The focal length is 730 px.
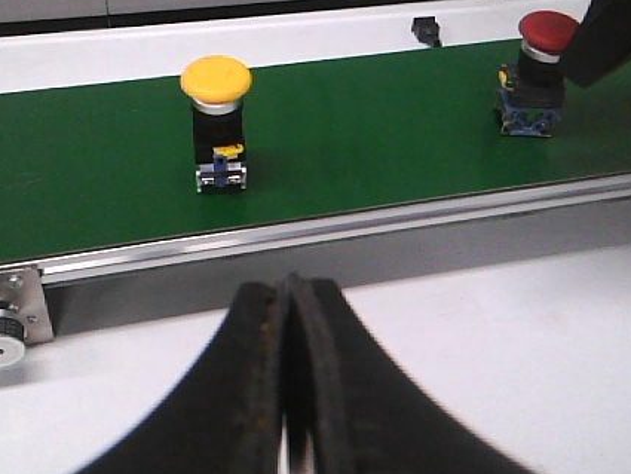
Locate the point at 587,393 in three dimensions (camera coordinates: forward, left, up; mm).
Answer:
(434, -153, -87)

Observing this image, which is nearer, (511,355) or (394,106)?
(511,355)

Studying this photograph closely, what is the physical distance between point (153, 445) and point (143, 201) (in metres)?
0.357

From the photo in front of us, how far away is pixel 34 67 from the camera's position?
0.602 meters

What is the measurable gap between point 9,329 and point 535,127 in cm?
33.2

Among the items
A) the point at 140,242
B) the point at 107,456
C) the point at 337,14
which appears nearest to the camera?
the point at 107,456

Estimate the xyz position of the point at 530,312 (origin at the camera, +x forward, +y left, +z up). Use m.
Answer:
(0.468, -0.133, -0.046)

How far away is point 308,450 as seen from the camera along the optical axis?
0.097 meters

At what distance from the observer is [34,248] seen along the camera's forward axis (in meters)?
0.388

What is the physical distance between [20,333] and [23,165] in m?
0.104

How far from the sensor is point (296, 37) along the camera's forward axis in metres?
0.656

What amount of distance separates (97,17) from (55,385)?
0.372 metres

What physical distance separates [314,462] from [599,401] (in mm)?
384

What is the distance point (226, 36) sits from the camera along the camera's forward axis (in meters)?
0.651

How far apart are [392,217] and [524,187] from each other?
0.274ft

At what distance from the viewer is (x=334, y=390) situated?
86 mm

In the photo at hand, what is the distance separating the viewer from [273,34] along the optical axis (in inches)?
25.88

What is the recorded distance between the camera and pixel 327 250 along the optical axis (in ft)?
1.610

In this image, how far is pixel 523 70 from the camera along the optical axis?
0.442 metres

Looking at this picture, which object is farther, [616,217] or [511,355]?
[616,217]

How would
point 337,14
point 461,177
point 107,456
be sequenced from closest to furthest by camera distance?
point 107,456 < point 461,177 < point 337,14

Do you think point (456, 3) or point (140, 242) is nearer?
point (140, 242)

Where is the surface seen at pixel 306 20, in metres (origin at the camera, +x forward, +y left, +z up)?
(0.677, 0.008, 0.206)
